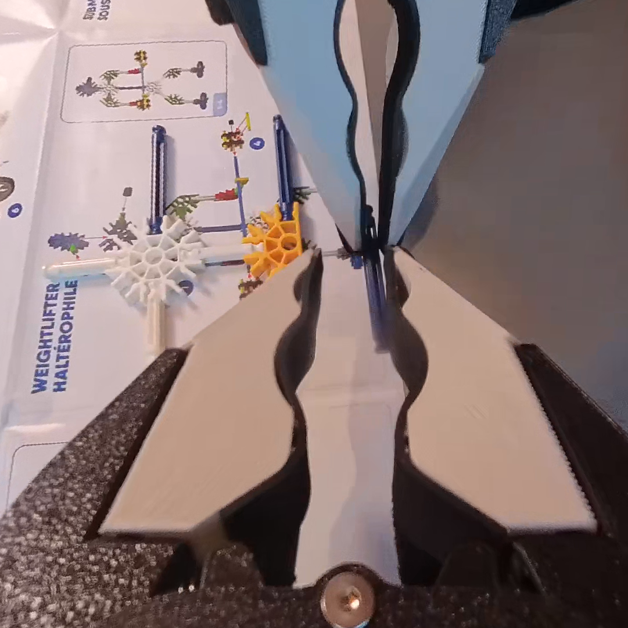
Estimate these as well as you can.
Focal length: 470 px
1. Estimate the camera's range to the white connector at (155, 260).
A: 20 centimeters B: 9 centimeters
A
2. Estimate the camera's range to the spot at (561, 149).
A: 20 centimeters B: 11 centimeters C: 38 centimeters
A
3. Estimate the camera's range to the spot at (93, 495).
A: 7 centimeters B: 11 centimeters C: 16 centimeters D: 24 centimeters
A
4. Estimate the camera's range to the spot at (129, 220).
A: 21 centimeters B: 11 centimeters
A
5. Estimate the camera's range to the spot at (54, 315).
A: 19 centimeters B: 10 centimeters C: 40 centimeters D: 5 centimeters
A
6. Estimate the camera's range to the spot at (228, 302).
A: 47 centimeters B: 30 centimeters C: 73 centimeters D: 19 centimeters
D
